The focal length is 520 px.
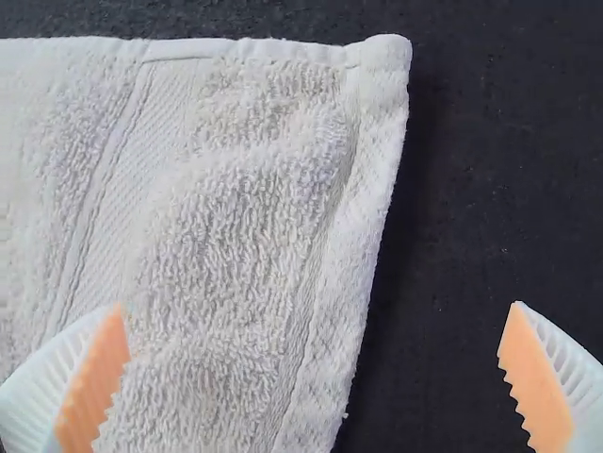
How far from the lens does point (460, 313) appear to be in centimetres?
12.2

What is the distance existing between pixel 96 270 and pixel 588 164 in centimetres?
14.6

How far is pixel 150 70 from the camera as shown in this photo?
0.522ft

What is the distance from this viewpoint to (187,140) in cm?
14.6

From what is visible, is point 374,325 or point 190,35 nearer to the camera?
point 374,325

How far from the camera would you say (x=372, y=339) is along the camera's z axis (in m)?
0.124

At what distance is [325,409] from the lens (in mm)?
120

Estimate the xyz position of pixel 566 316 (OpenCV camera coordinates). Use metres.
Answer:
(0.066, 0.020, 0.117)

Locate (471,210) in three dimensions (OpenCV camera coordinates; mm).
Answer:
(42, -7, 129)

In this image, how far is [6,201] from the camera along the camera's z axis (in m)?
0.156

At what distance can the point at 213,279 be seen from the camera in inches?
5.23

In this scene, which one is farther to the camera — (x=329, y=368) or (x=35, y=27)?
(x=35, y=27)

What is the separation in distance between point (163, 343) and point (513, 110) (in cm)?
11.7

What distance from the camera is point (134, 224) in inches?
5.56

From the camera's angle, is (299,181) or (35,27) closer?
(299,181)

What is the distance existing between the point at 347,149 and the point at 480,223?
40 mm

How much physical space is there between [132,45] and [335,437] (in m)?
0.145

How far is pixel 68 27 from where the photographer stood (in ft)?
0.583

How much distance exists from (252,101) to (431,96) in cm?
5.2

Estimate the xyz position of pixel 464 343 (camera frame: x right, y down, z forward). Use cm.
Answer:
(3.8, 2.6, 12.0)

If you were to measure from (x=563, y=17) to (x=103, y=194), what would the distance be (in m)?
0.163
